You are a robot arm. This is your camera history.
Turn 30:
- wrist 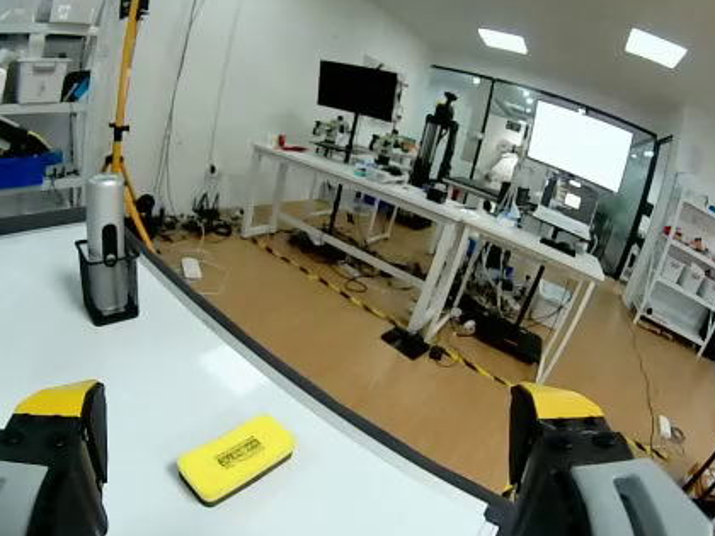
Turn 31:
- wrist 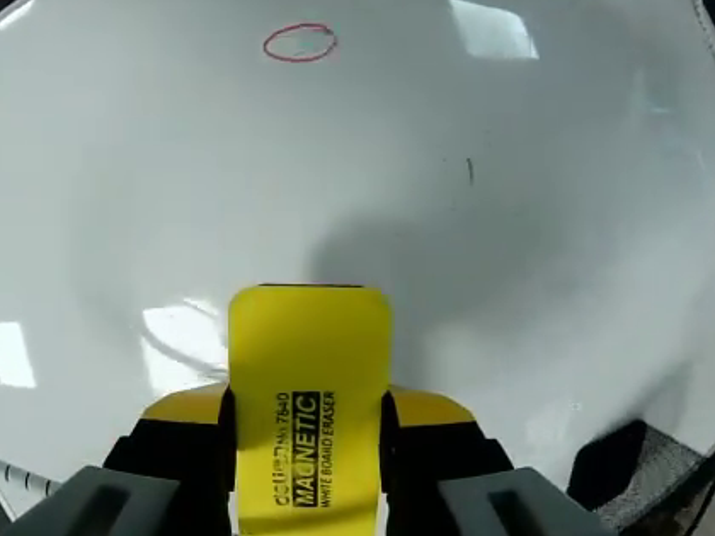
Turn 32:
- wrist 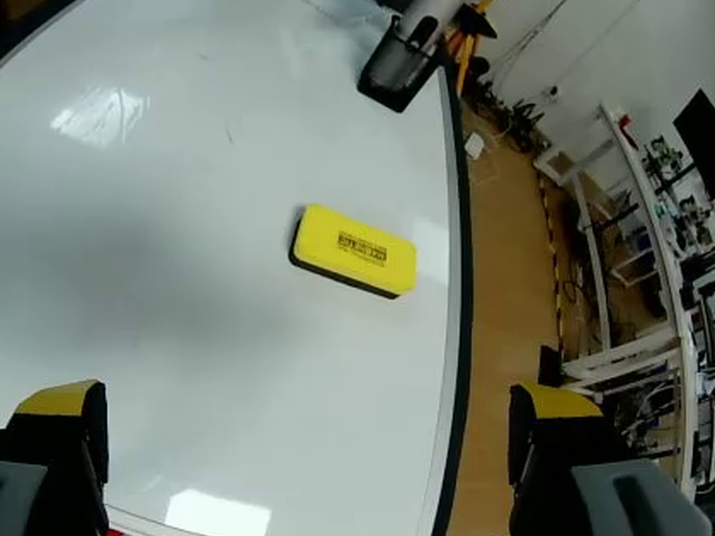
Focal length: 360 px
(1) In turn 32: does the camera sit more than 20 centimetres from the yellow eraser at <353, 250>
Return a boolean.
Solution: true
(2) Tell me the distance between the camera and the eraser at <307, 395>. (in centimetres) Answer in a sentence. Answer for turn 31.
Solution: By my estimate, the eraser at <307, 395> is 9.4 centimetres from the camera.
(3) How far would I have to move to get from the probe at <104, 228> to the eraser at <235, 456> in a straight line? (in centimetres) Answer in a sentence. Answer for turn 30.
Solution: The direct distance between the probe at <104, 228> and the eraser at <235, 456> works out to 29.7 centimetres.
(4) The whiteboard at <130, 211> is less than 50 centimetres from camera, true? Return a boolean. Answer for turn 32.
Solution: true
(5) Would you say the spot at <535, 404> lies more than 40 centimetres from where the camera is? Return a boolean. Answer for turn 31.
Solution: false
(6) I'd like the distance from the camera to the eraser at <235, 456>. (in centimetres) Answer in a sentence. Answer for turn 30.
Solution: The z-distance from the camera to the eraser at <235, 456> is 27.3 centimetres.
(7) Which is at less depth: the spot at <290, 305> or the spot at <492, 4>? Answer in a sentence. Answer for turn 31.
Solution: Of the spot at <290, 305> and the spot at <492, 4>, nearest the camera position is the spot at <290, 305>.
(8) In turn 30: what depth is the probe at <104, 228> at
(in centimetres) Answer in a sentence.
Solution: The camera is separated from the probe at <104, 228> by 34.6 centimetres.
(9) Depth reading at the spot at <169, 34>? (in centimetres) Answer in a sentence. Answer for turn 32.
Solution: The spot at <169, 34> lies at roughly 32.4 centimetres from the camera.
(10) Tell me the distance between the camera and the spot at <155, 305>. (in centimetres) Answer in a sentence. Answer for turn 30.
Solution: The estimated depth of the spot at <155, 305> from the camera is 46.6 centimetres.
